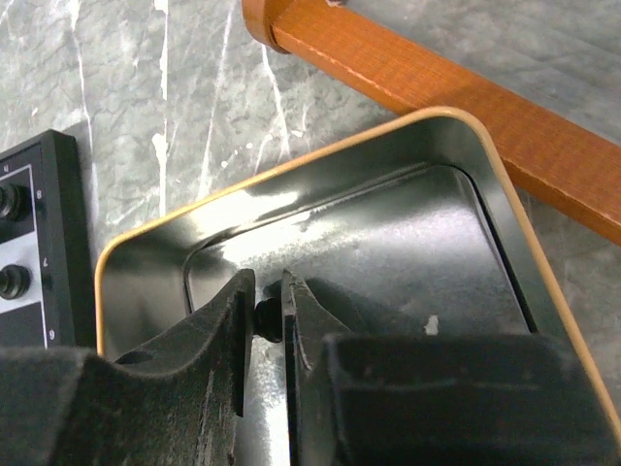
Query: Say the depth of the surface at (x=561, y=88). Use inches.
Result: 5.4in
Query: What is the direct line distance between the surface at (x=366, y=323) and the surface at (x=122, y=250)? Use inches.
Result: 3.3in
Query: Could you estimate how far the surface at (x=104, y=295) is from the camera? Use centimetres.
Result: 12.3cm
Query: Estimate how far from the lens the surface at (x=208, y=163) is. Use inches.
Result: 6.9in
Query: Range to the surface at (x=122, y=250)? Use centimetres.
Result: 12.6cm
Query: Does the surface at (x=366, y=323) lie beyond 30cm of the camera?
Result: No
